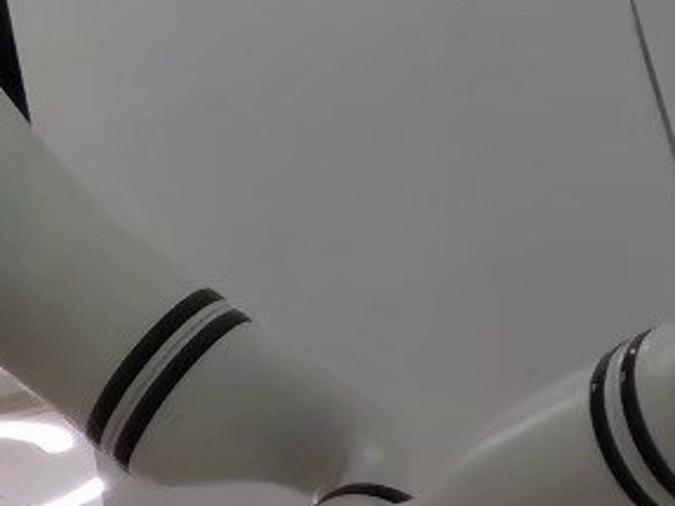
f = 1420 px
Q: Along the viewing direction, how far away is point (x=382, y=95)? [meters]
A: 0.960
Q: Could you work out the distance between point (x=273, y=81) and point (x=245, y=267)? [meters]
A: 0.131
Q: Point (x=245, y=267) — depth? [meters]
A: 0.956
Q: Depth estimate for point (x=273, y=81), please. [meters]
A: 0.981
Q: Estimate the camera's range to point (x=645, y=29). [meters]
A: 0.928
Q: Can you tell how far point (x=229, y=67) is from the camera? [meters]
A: 0.991
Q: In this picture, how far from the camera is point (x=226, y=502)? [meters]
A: 0.906
